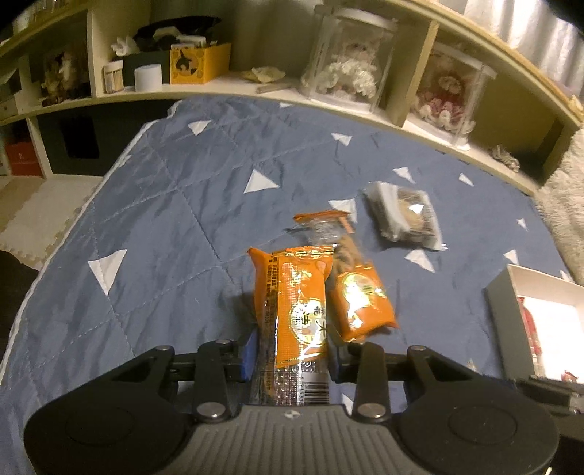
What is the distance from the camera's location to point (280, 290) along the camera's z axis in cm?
14.8

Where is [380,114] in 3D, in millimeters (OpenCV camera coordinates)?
(190, -323, 492)

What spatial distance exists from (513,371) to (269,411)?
305 mm

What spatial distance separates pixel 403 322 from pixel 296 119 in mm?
354

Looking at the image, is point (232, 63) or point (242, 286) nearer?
point (242, 286)

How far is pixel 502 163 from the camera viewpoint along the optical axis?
0.540 m

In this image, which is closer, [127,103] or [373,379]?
[373,379]

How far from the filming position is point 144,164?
28.9 cm

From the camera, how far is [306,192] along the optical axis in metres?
0.305

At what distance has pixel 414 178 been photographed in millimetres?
378

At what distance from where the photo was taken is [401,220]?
280mm

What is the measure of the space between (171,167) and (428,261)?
325 millimetres

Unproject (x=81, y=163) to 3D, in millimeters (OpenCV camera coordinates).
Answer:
(-645, -319, 610)

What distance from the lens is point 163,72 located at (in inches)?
18.08

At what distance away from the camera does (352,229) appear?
257 mm

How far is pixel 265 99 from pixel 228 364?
0.516 metres

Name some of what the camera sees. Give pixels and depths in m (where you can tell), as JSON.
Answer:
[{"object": "blue quilt", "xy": [175, 205], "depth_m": 0.257}, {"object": "pale foam mat", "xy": [40, 216]}, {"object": "yellow box", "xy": [201, 64], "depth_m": 0.453}, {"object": "white cylinder", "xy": [148, 78], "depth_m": 0.433}]

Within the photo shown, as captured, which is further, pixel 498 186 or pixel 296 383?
pixel 498 186
